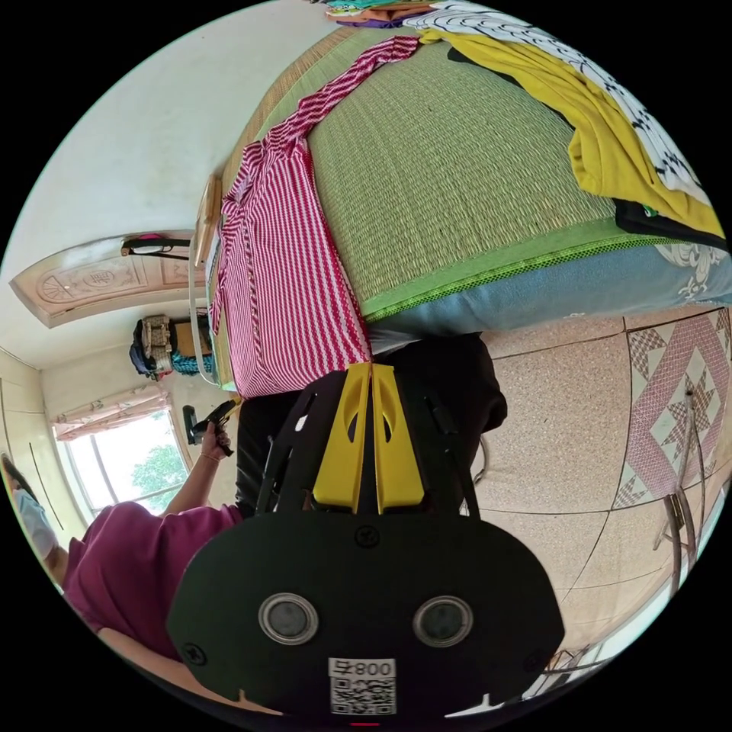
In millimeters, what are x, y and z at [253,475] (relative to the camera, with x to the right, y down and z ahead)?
(-285, 254, 449)

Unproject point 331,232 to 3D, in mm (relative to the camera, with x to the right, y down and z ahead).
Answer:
(-48, -176, 238)

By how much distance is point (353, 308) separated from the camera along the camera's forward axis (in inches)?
8.95

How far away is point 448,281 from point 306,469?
0.523 feet

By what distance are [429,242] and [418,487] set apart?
177mm

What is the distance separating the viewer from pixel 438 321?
0.641 feet

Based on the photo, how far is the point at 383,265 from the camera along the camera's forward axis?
0.193 m

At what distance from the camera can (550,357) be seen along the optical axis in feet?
1.693

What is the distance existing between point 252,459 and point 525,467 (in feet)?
2.886

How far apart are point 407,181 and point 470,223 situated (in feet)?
0.270

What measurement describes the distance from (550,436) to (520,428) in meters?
0.111

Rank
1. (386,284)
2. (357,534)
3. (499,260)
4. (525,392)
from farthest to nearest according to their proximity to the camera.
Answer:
(525,392) → (386,284) → (499,260) → (357,534)

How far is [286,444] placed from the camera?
0.242 feet

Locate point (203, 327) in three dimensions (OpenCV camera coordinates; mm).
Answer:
(-1945, -520, 2050)

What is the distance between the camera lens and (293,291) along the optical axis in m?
0.307

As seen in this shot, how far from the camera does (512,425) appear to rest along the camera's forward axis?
0.634 meters

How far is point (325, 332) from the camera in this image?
268mm

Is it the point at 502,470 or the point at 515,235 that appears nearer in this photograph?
the point at 515,235

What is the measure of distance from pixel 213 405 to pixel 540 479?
11.605ft

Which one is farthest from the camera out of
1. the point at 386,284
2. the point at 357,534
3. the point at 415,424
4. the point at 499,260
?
the point at 386,284

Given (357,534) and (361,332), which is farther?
(361,332)

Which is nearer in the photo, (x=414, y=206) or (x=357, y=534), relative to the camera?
(x=357, y=534)

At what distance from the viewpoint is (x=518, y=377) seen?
601 millimetres
